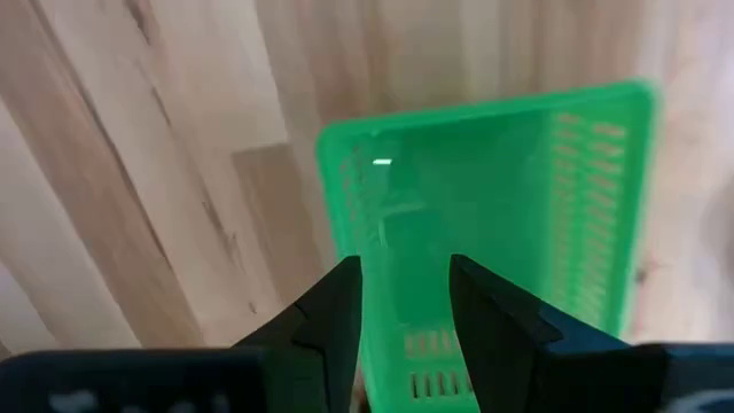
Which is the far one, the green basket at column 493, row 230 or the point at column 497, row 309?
the green basket at column 493, row 230

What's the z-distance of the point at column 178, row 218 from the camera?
around 20.7 centimeters

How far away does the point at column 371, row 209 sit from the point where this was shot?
around 20.0 centimeters

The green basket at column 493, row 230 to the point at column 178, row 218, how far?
around 17.5 centimeters

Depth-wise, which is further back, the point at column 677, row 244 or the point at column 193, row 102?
the point at column 677, row 244

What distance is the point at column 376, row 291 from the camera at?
around 22.1 centimeters

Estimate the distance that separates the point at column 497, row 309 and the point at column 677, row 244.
around 19.8 centimeters

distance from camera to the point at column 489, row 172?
around 19.1 centimeters

